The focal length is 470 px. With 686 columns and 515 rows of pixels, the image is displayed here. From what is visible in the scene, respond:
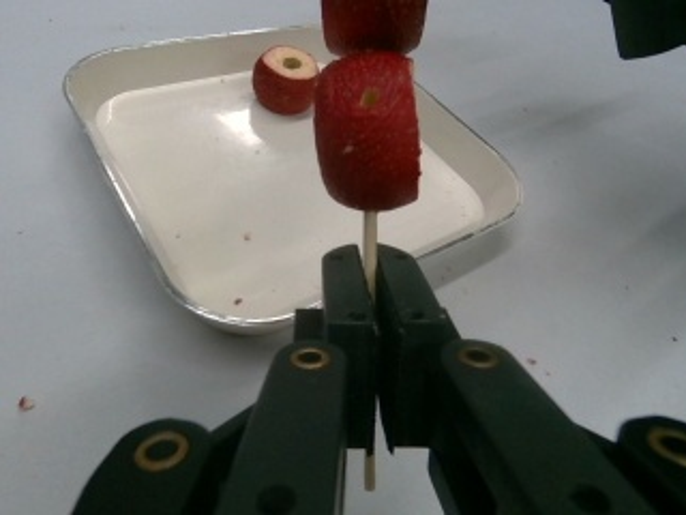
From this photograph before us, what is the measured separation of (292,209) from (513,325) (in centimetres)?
9.2

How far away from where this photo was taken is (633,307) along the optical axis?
0.192 meters

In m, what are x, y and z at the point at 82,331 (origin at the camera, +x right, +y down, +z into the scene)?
(-0.077, 0.022, 0.132)

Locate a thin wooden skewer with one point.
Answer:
[371,230]

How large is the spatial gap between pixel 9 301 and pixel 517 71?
1.003 feet

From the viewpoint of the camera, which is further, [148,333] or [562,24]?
[562,24]

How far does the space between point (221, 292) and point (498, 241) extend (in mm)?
117

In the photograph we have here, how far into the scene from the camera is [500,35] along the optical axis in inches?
13.40

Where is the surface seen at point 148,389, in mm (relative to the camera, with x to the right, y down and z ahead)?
(-54, 37, 127)

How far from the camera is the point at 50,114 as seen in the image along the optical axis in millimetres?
186

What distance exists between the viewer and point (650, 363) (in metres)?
0.176

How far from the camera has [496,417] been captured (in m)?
0.056

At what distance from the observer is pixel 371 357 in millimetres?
75

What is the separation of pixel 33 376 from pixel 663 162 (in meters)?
0.318

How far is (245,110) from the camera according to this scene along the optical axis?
0.694 ft

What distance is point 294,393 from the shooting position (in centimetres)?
6.0

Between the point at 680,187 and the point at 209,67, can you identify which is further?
the point at 680,187
